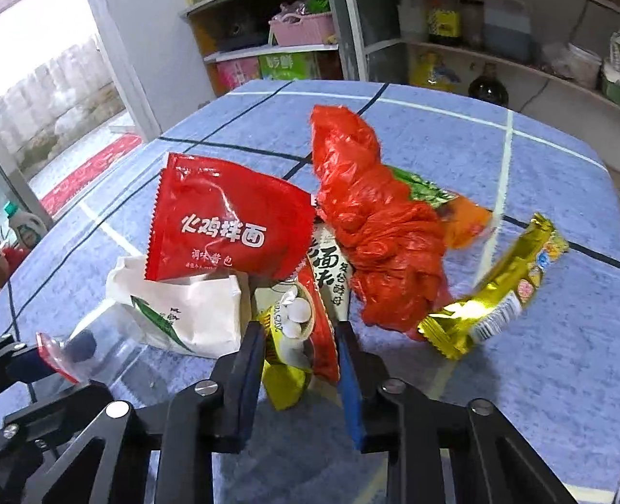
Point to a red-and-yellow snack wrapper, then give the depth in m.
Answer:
(298,334), 0.118 m

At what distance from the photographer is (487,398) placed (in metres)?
0.11

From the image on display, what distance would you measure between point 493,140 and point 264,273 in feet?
0.84

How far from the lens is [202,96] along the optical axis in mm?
1121

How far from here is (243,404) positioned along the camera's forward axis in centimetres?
7.3

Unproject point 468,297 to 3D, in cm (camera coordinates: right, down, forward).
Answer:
(7.4, 2.1, 12.3)

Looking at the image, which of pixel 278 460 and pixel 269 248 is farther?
pixel 269 248

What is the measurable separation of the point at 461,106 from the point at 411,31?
73.9 cm

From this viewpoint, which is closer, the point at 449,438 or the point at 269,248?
the point at 449,438

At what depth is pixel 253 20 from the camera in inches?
33.71

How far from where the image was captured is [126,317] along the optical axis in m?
0.13

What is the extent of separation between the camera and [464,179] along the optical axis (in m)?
0.21

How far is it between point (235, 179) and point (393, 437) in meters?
0.14

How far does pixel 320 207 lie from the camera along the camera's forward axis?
163 millimetres

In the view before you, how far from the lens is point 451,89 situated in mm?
861

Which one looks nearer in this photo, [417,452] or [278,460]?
[417,452]

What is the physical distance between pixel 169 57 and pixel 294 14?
0.59 metres

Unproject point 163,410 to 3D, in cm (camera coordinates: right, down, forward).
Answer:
(-4.1, 4.5, 6.8)
